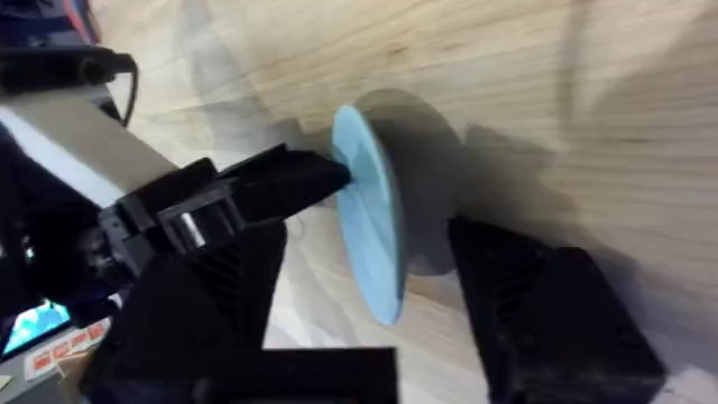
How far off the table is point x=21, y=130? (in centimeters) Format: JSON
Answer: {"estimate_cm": 14.0}
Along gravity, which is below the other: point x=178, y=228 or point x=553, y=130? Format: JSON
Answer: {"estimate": "point x=553, y=130"}
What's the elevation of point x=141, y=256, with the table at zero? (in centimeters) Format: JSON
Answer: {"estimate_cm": 12.0}
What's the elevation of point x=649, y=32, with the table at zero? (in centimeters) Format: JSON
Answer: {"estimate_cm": 0.0}
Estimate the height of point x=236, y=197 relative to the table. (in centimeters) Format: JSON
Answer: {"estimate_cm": 7.3}
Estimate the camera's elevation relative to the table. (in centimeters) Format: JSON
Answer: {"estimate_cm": 14.5}
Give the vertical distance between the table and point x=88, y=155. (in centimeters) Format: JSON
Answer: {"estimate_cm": 11.6}
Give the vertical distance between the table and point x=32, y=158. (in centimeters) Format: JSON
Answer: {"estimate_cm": 14.1}
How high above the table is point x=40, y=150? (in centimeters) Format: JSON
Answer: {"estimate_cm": 13.6}
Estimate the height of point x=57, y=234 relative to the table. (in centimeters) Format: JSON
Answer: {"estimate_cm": 15.0}
